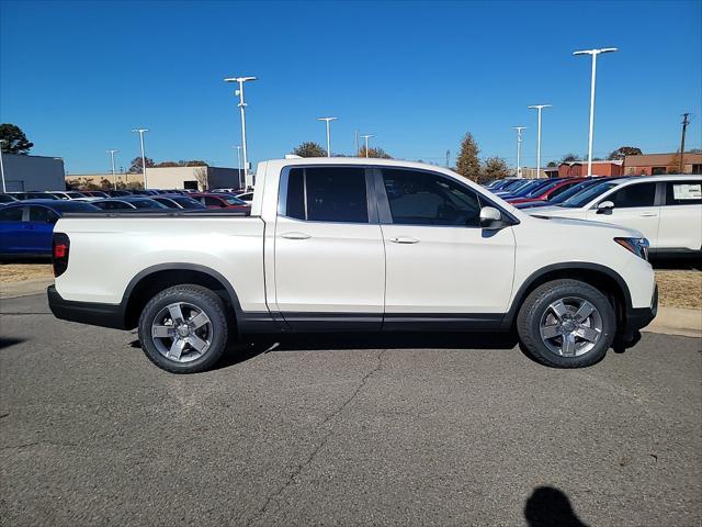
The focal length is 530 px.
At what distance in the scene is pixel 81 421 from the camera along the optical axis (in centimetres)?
393

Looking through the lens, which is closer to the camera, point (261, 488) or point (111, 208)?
point (261, 488)

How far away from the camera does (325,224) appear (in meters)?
4.70

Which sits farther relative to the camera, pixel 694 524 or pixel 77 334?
pixel 77 334

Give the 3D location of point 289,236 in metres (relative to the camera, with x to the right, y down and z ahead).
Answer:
(-0.54, -0.24, 4.65)

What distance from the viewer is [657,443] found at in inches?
139

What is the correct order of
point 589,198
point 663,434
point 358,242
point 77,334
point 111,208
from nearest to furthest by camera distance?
point 663,434 < point 358,242 < point 77,334 < point 589,198 < point 111,208

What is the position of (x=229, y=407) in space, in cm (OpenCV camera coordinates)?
(-95, 113, 414)

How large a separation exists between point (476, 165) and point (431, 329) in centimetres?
6068

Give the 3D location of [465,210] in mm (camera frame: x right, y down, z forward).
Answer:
(1047, -486, 4844)

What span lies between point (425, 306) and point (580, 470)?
6.21ft

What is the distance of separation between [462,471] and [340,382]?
162 cm

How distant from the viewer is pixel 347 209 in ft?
15.7

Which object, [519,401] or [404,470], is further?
[519,401]

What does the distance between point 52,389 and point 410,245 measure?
334 cm

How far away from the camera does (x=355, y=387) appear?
4512 mm

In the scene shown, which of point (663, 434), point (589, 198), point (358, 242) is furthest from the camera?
point (589, 198)

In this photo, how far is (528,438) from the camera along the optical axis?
3.59 m

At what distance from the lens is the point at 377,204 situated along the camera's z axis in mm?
4773

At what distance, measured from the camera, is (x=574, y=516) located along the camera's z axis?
9.14 feet

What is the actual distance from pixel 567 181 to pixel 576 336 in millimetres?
16561

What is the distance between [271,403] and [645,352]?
3.83 metres

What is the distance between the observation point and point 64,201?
43.7ft
